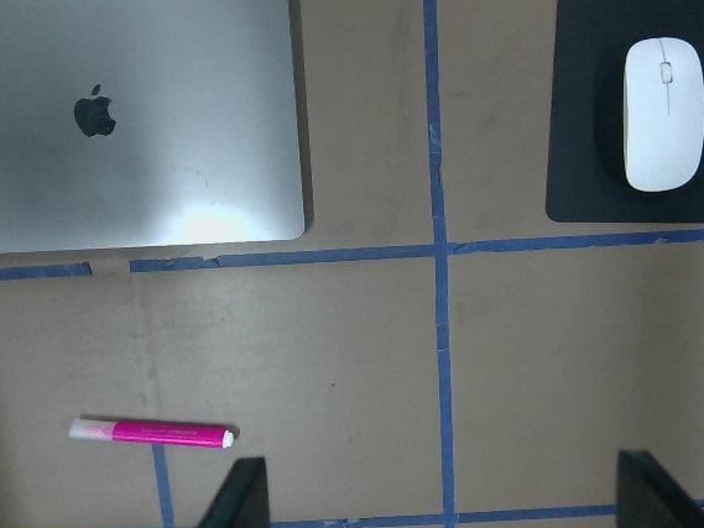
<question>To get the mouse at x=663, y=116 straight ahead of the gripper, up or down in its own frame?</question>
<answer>up</answer>
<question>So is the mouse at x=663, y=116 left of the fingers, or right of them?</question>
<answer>right</answer>
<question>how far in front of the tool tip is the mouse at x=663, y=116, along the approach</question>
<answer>27.7 centimeters</answer>
